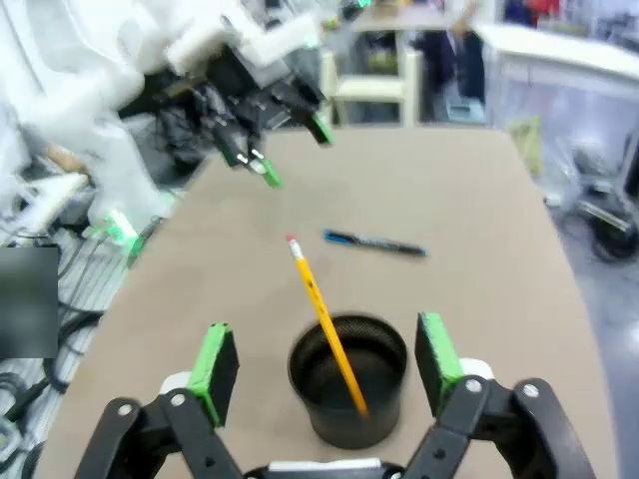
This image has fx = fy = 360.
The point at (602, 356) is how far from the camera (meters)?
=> 1.070 m.
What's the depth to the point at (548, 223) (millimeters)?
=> 438 mm.
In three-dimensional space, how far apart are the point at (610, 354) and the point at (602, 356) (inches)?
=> 1.8 in.
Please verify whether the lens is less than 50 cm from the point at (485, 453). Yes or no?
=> Yes.
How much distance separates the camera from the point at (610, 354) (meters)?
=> 1.064 m.
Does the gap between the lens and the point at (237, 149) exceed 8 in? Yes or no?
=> Yes.
